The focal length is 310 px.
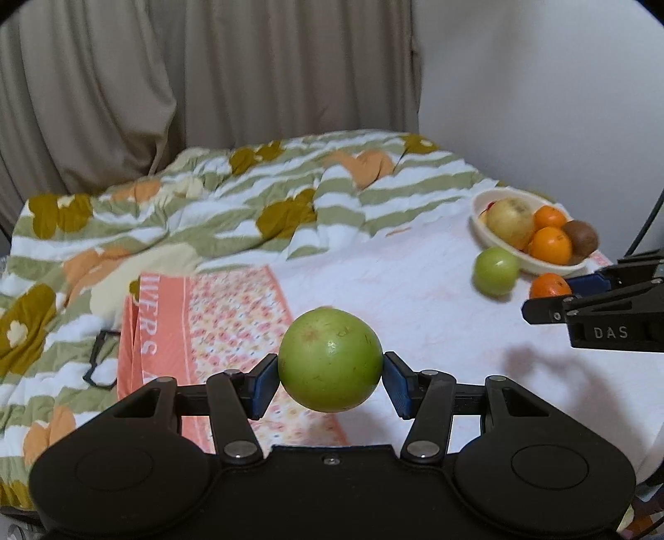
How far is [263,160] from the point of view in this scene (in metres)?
1.056

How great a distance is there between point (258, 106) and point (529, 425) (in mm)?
1432

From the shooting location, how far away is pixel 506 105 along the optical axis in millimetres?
832

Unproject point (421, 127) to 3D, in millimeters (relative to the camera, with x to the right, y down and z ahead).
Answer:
(437, -792, 1325)

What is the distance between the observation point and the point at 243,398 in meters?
0.102

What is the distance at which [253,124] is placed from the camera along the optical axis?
47.98 inches

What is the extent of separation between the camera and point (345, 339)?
132 millimetres

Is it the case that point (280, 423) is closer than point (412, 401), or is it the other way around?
point (412, 401)

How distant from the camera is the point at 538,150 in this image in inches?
31.57

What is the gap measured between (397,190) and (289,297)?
0.661 m

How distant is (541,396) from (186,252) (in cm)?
69.5

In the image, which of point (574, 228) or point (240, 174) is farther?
point (240, 174)

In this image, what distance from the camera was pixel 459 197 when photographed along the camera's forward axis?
0.787 m

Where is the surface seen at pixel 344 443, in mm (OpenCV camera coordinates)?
(9, 120, 222)

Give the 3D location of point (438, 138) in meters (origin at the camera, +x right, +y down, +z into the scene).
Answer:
(0.489, -0.702, 1.256)

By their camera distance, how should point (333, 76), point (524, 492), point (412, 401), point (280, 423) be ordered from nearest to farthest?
point (524, 492) → point (412, 401) → point (280, 423) → point (333, 76)

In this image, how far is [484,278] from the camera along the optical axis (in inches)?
12.03

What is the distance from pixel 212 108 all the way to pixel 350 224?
0.910 m

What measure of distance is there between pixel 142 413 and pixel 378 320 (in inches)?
9.85

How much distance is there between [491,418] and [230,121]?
1443mm

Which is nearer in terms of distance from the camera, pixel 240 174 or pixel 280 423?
pixel 280 423

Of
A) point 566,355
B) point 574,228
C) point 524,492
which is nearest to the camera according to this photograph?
point 524,492

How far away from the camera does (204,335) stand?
11.76 inches
